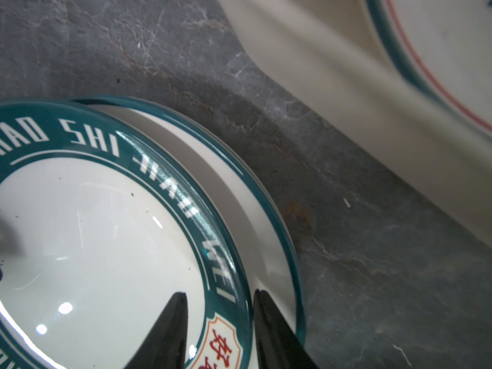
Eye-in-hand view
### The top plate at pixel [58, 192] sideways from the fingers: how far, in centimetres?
8.9 left

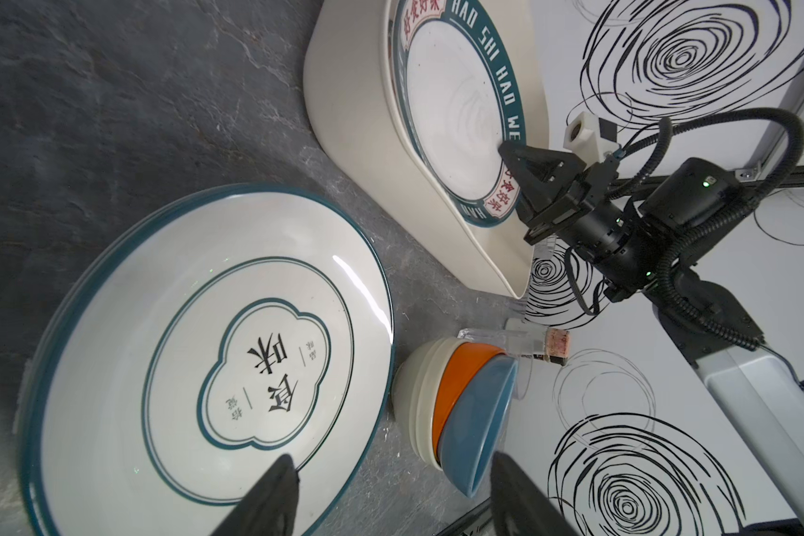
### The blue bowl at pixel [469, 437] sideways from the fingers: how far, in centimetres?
5.8 right

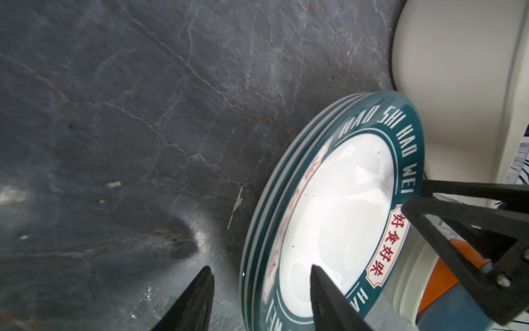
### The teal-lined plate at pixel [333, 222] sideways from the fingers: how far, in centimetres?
5.7 right

